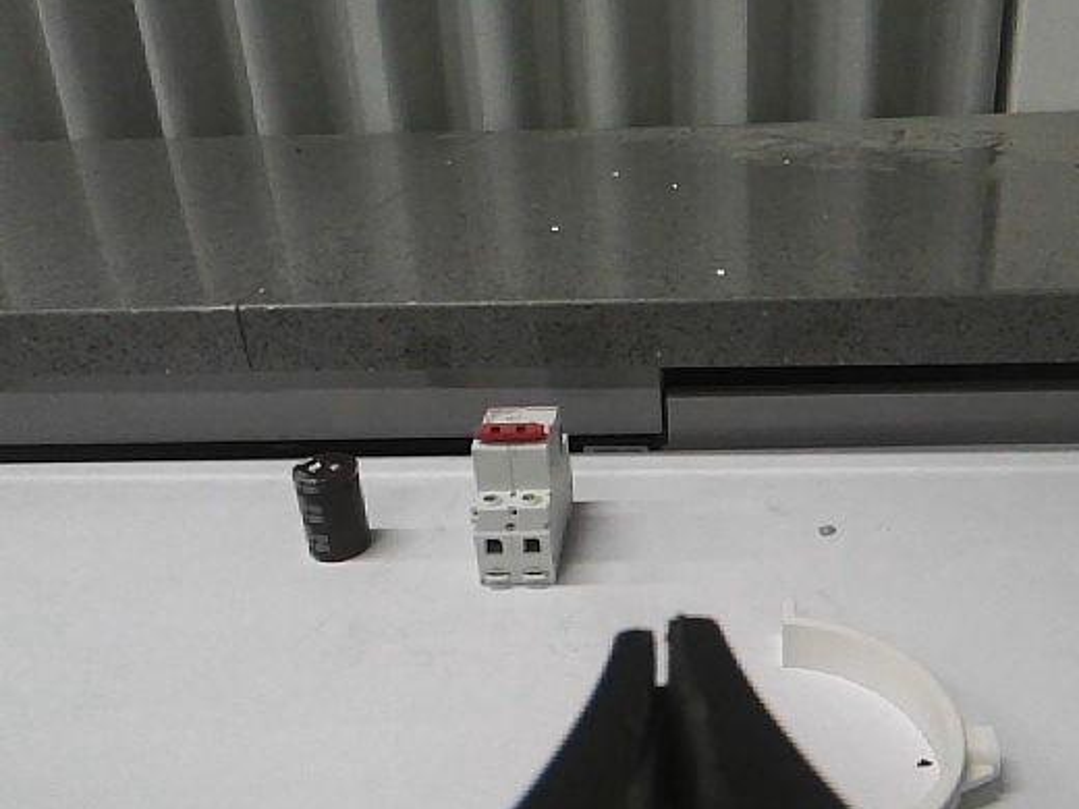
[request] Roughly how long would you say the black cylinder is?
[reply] 53 millimetres
